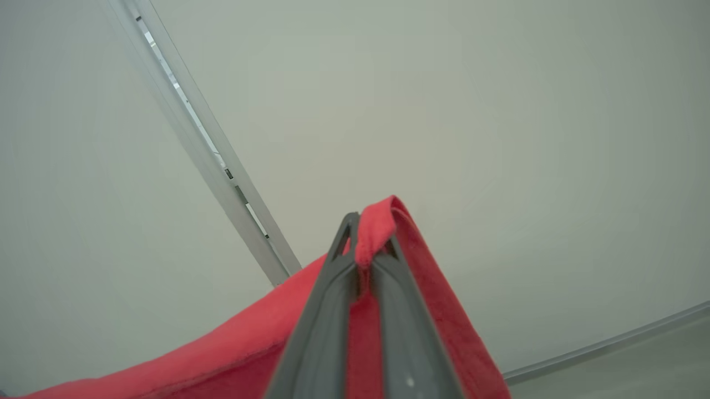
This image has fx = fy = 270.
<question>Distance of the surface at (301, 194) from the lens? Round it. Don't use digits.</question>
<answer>Fifty-three centimetres.</answer>
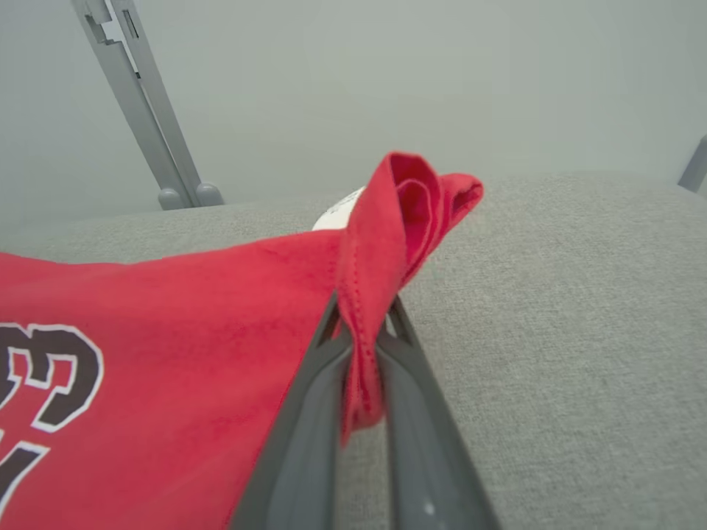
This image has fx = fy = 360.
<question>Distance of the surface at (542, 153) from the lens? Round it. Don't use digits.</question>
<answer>Sixty-four centimetres.</answer>
